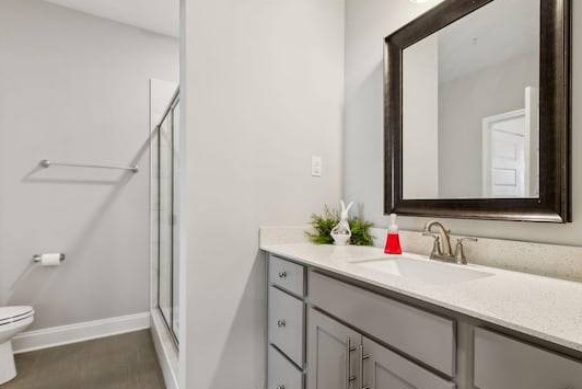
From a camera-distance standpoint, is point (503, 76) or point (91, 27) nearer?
point (503, 76)

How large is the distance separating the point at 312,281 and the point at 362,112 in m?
1.07

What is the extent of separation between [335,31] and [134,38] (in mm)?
1887

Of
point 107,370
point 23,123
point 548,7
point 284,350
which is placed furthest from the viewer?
point 23,123

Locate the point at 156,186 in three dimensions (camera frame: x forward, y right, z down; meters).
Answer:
(2.78, -1.16, -0.06)

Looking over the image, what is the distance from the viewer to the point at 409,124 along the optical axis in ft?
5.03

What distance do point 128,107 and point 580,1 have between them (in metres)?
2.95

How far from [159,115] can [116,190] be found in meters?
0.75

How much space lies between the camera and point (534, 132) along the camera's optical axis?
3.37ft

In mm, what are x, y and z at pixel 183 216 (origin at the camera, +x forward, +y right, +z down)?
(1479, -500, 106)

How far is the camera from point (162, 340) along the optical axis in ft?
6.91

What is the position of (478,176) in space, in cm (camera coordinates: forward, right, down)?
(122, 78, -7)

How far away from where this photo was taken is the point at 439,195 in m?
1.37

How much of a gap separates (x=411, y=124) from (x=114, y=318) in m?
2.79

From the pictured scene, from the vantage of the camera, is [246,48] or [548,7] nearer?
[548,7]

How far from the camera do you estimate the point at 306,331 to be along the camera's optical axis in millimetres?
1273

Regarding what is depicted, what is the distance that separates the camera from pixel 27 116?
8.10 feet

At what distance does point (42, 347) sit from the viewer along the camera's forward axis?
94.6 inches

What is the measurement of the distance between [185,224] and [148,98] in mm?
1887

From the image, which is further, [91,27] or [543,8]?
[91,27]

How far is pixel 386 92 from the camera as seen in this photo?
5.33ft

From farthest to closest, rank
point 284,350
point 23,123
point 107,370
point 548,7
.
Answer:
1. point 23,123
2. point 107,370
3. point 284,350
4. point 548,7

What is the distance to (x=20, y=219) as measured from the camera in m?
2.42
